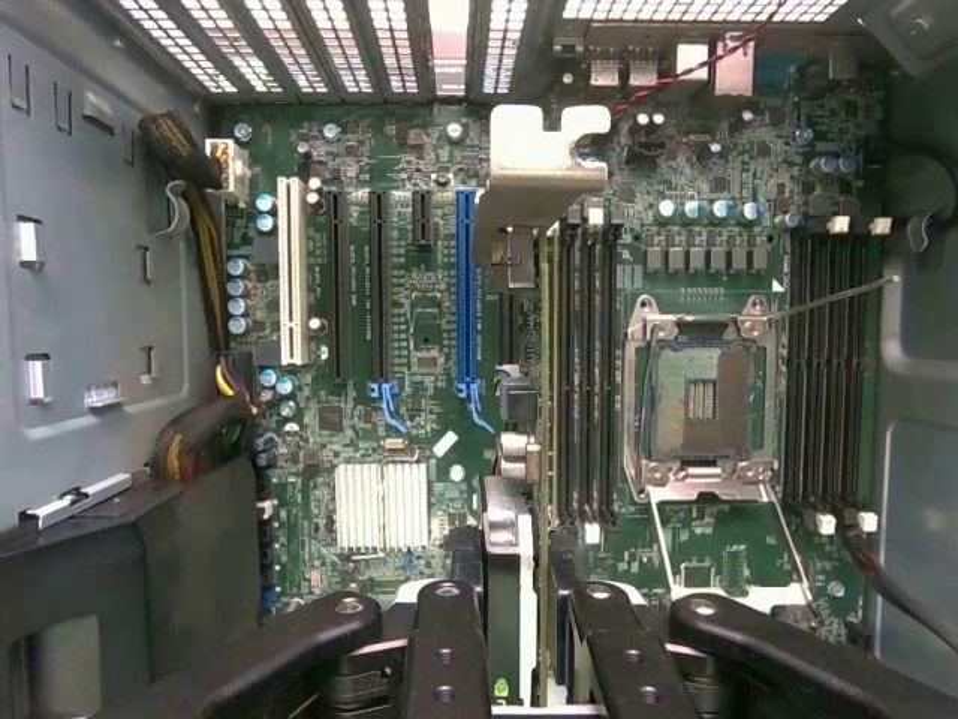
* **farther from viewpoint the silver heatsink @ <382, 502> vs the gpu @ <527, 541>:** The silver heatsink.
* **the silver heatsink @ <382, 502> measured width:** 44mm.
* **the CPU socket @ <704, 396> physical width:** 77mm.
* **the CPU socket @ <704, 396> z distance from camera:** 292mm.
